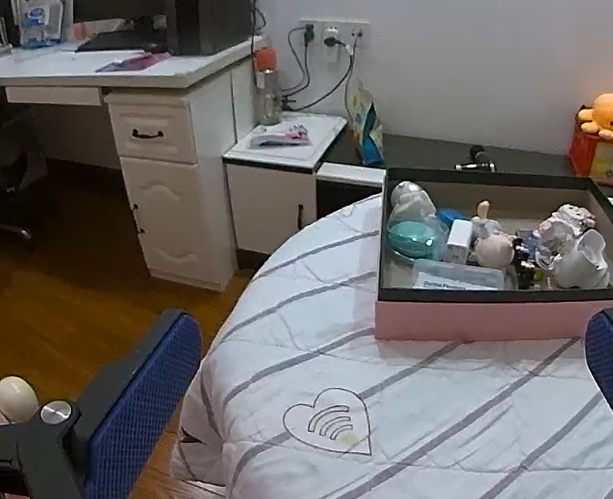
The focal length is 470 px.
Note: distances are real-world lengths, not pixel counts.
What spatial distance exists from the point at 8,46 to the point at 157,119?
1.363 metres

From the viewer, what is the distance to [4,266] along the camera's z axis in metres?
1.662

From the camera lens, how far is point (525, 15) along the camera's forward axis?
1.205m

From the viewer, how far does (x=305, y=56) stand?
1517 mm

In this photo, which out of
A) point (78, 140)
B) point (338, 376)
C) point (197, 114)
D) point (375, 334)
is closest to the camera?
point (338, 376)

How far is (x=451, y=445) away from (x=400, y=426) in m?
0.041

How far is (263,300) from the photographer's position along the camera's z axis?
0.461m

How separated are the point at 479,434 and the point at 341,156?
1191mm

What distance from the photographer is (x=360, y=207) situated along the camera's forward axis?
0.594 meters

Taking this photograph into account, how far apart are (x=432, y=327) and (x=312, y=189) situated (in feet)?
3.308

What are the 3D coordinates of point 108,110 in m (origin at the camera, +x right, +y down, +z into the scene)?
(-0.601, -0.383, 1.254)

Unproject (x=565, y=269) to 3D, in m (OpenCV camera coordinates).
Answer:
(0.259, 0.028, 0.419)

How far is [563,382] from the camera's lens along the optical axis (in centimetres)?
34.6

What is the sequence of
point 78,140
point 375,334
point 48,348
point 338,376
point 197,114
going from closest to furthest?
point 338,376 → point 375,334 → point 197,114 → point 48,348 → point 78,140

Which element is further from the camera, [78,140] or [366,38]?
[78,140]

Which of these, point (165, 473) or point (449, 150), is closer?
point (165, 473)

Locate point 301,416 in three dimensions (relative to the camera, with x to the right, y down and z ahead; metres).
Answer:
(-0.007, 0.130, 0.348)

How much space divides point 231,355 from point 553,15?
1395mm

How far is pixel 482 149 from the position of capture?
140.3 centimetres

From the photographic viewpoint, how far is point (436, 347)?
396mm

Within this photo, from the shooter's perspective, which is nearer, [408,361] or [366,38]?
[408,361]

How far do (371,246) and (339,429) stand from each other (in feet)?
0.800

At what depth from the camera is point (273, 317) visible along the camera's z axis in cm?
43.8
